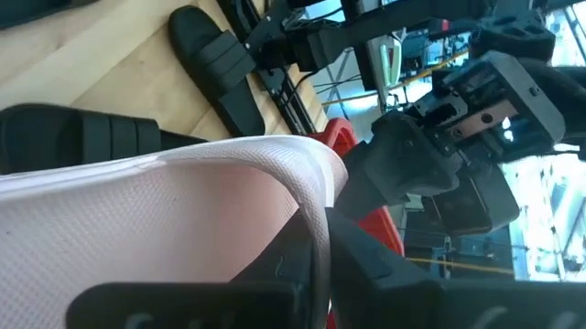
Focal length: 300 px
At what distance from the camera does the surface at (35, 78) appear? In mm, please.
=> 293 mm.
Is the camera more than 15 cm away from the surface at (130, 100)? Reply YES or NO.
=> YES.
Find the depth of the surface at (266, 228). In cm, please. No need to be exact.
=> 12 cm.
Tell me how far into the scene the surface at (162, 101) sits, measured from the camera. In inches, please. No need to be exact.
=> 16 in.
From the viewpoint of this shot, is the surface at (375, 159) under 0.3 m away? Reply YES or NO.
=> YES.
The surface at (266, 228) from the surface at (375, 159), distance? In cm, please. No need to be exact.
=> 9 cm.
